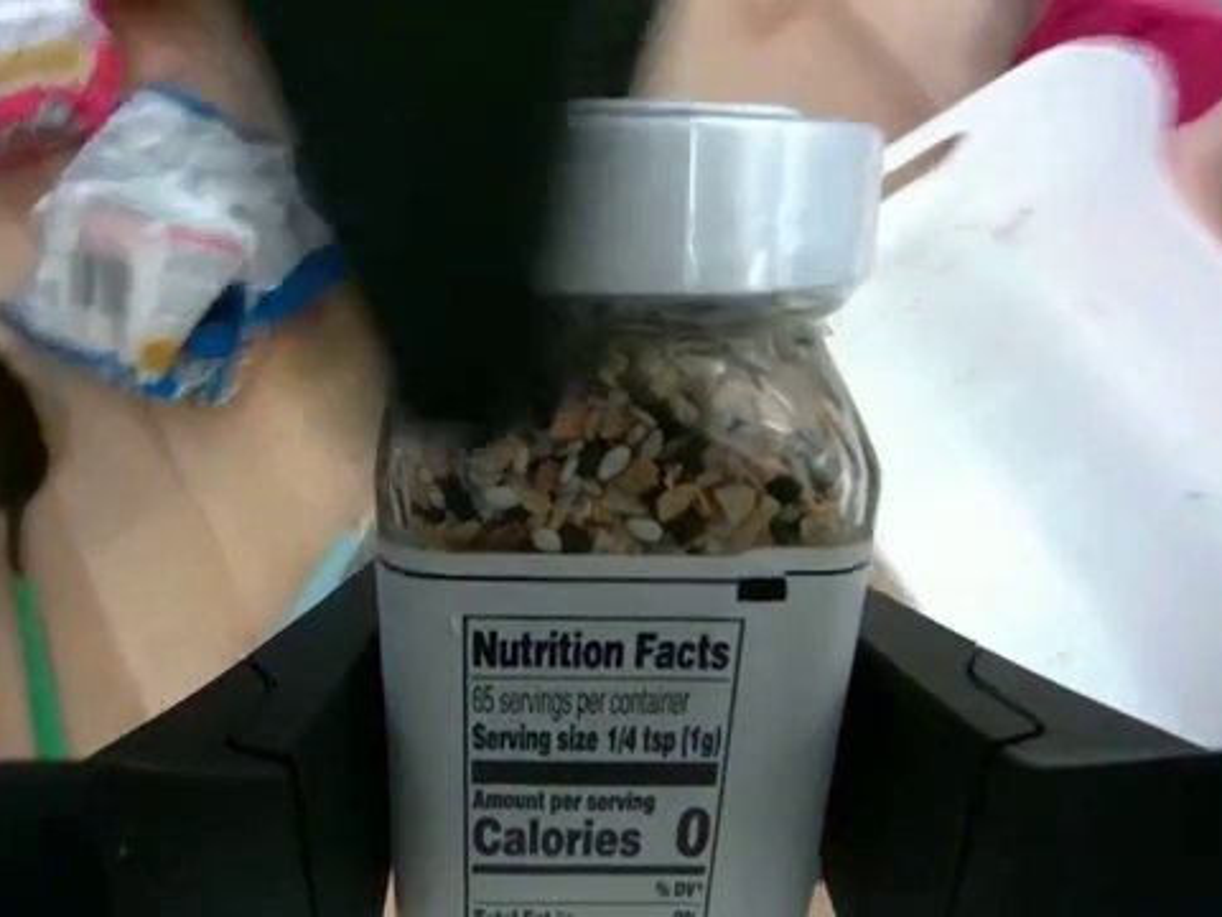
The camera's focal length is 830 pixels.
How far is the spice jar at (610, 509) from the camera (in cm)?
6.7
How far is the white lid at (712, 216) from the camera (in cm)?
5.3
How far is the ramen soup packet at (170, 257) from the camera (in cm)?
27.2
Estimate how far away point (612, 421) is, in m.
0.061
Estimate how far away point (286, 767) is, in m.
0.059
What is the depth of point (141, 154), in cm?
27.6
